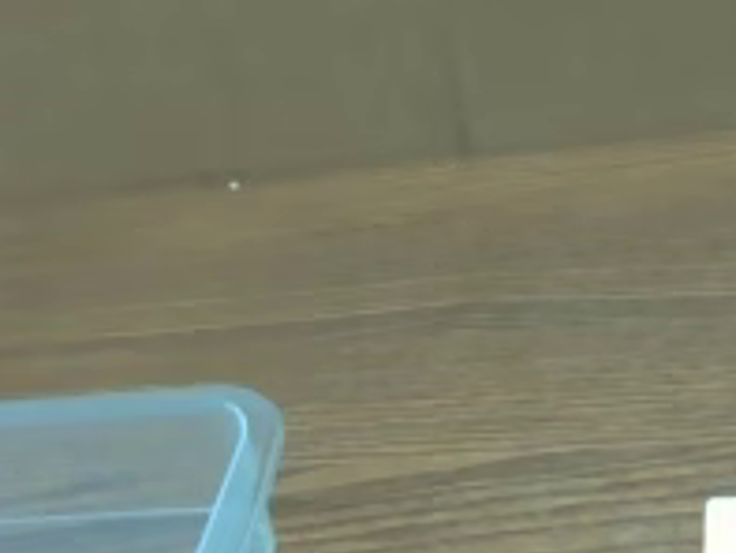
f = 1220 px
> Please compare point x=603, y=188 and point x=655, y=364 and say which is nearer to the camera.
Point x=655, y=364
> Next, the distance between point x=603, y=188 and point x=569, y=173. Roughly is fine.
About 1 in
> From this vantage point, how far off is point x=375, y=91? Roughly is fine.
About 25 in
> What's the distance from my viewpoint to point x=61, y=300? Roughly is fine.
About 23 in
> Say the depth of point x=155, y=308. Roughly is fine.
About 22 in
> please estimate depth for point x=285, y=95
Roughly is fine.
About 25 in
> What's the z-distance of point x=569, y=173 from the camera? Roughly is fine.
About 24 in
